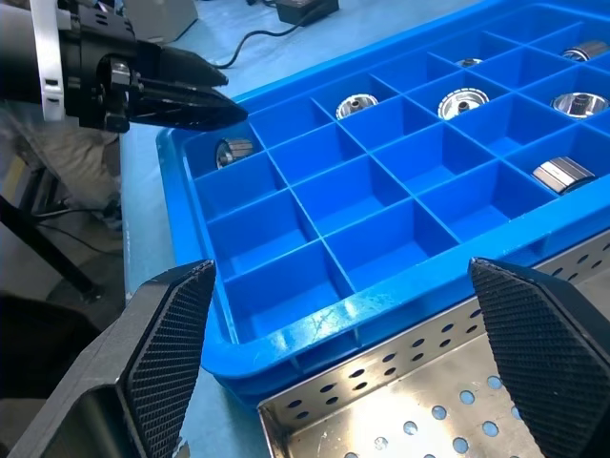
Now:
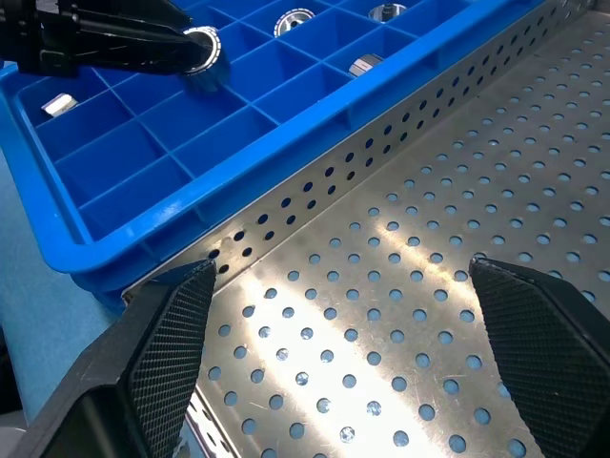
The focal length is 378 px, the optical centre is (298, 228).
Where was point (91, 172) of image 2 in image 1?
[237, 236]
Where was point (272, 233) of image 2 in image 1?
[421, 355]
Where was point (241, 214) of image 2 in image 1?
[399, 338]
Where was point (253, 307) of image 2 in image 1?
[386, 440]
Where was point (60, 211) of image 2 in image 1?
hidden
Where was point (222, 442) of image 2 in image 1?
out of view
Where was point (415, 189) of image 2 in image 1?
hidden
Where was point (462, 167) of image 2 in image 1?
out of view
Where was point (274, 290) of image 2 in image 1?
[413, 425]
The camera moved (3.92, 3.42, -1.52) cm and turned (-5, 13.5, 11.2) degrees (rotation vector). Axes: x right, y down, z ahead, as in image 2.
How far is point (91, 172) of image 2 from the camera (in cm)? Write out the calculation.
In image 1: (237, 236)
Lens distortion: small
Corrected for the turn = (237, 236) rotated by (5, -13.5, -11.2) degrees = (140, 224)
Parallax in y = 224 − 172 = 52 px
Pixels from centre = 224 − 228 = -4 px
Depth = (focal length × move down − pixels from centre × move ahead) / parallax = (378 × 3.42 − (-4) × (-1.52)) / 52 = (1292.76 − 6.08) / 52 = 1286.68 / 52 = 24.7 cm
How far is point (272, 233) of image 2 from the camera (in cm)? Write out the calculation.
In image 1: (421, 355)
Lens distortion: small
Corrected for the turn = (421, 355) rotated by (5, -13.5, -11.2) degrees = (344, 298)
Parallax in x = 344 − 272 = 72 px
Pixels from centre = 344 − 298 = 46 px
Depth = (focal length × move right − pixels from centre × move ahead) / parallax = (378 × 3.92 − 46 × (-1.52)) / 72 = (1481.76 − (-69.92)) / 72 = 1551.68 / 72 = 21.6 cm
